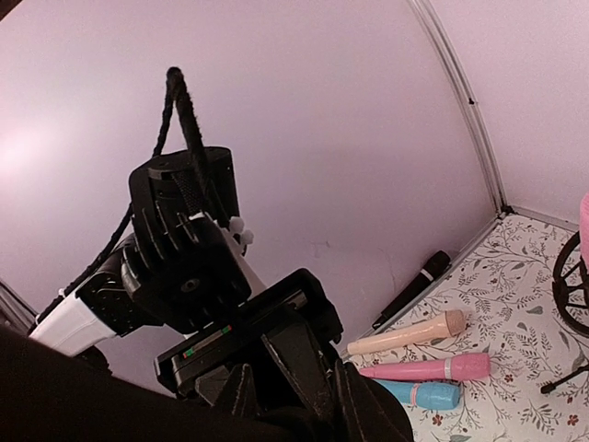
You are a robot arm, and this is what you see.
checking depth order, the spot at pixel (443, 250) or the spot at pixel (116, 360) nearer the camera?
spot at pixel (116, 360)
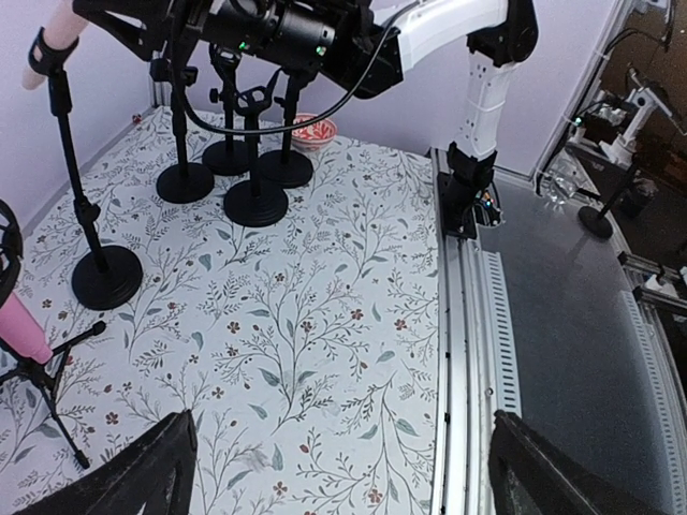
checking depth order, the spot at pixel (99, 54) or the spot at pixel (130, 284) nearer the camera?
spot at pixel (130, 284)
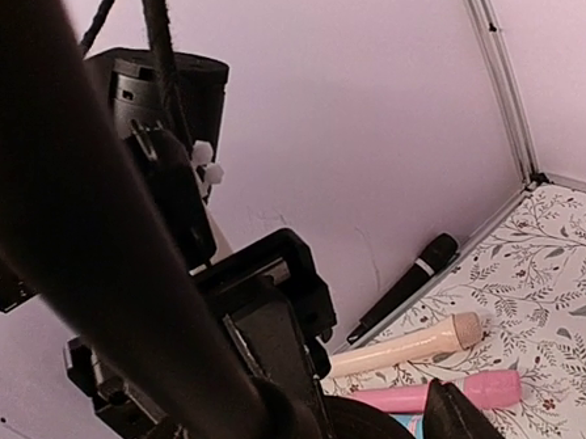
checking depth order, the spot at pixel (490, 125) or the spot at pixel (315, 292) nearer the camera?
spot at pixel (315, 292)
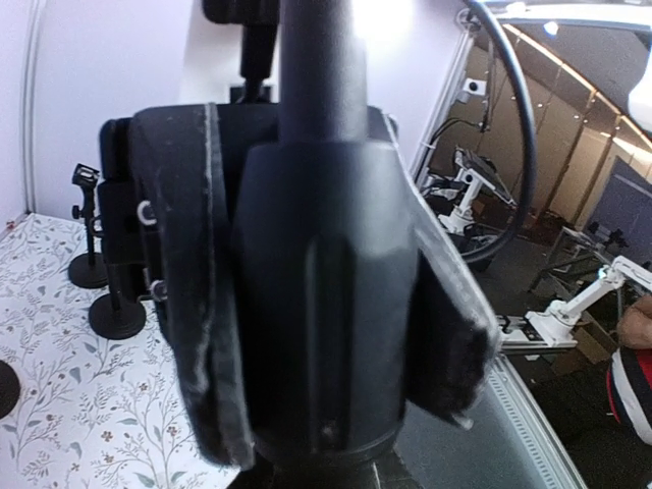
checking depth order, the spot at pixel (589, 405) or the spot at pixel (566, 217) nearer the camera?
spot at pixel (589, 405)
